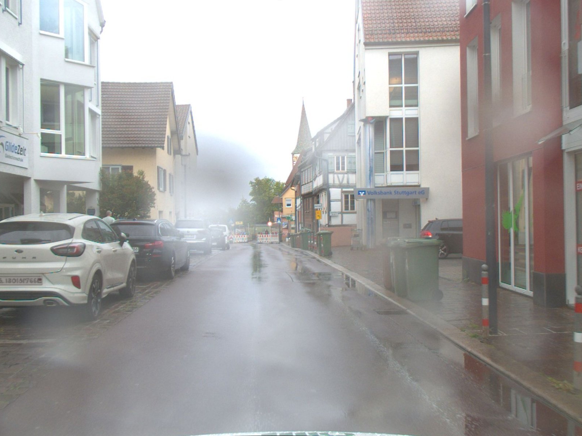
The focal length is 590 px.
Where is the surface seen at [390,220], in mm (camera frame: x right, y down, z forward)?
(5042, 132, 29909)

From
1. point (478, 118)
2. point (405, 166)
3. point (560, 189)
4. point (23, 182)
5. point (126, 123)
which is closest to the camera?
point (560, 189)

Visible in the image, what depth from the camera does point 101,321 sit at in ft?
26.8

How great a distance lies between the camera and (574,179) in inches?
373

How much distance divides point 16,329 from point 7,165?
1268cm

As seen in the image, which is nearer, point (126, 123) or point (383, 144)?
point (383, 144)

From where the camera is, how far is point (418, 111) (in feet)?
90.7

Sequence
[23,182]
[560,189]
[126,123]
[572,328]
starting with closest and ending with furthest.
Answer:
[572,328]
[560,189]
[23,182]
[126,123]

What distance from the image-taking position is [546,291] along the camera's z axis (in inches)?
378

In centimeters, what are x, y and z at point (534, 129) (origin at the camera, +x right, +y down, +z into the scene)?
(411, -143, 1000)

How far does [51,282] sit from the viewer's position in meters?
7.99

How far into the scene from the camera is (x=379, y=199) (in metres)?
30.0

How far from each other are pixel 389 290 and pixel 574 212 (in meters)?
4.26

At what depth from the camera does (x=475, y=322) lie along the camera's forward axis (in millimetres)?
8196

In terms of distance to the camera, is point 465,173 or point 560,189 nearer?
point 560,189

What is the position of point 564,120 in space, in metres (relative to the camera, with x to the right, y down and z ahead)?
(4.40, -1.50, 9.55)

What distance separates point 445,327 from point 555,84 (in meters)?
4.33

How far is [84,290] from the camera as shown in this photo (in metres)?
8.13

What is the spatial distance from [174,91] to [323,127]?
13259 millimetres

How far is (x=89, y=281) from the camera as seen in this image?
824 cm

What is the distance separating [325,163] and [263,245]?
3176cm

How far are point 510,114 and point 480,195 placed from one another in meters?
2.34

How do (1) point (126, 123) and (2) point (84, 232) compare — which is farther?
(1) point (126, 123)
